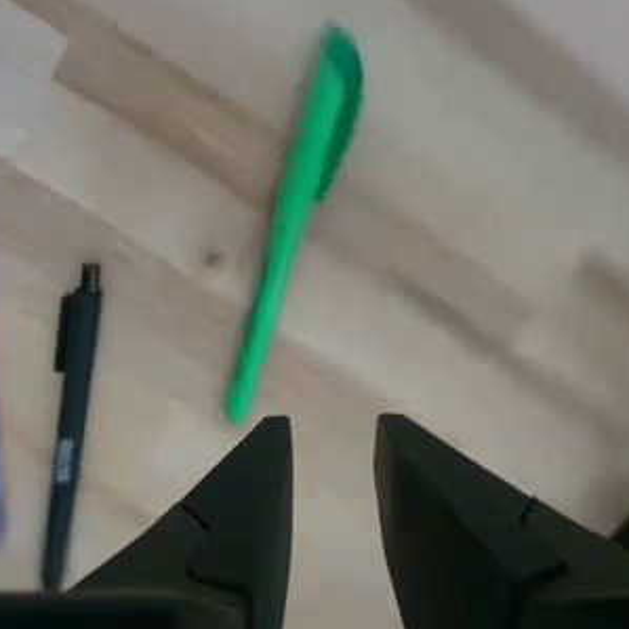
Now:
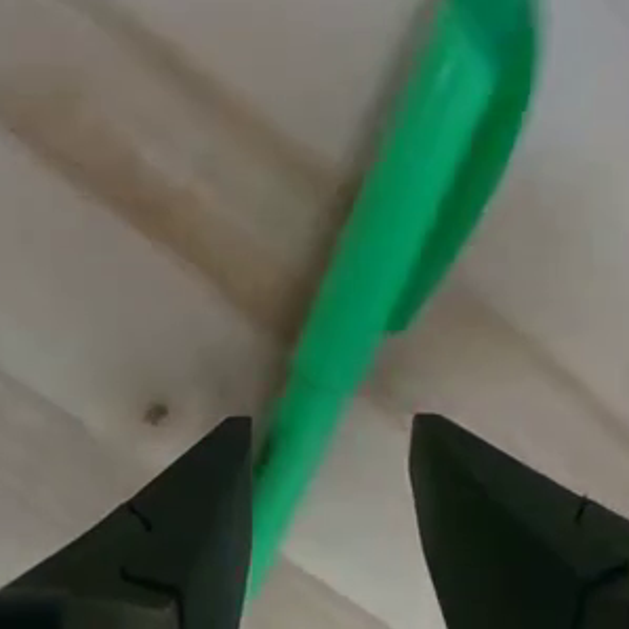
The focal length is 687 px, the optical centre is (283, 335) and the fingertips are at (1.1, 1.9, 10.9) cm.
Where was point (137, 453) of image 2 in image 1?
[203, 285]
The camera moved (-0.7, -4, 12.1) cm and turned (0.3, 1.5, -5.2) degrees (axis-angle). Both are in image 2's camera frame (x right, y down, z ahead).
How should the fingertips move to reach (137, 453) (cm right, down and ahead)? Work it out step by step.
In image 1: (203, 285)
Lens distortion: small
Without the rotation = (203, 285) rotated by (-0.3, -1.5, 5.2) degrees = (189, 281)
Parallax in y = 281 - 453 = -172 px
Pixels from centre = 281 - 335 = -54 px
Depth = (focal length * move down - pixels from centre * move ahead) / parallax = (687 * (-4) - (-54) * 12.1) / (-172) = (-2748 - (-653.4)) / (-172) = -2094.6 / (-172) = 12.2 cm
Right of the camera = (x - centre x) * depth / focal length = (137 - 283) * 12.2 / 687 = -2.6 cm
Down from the camera = (y - centre y) * depth / focal length = (453 - 335) * 12.2 / 687 = 2.1 cm
Offset = (right, down, depth) - fingertips = (-2.6, 2.1, 12.2) - (1.1, 1.9, 10.9) = (-3.7, 0.2, 1.3) cm
Is that point where the fingertips would close? maybe
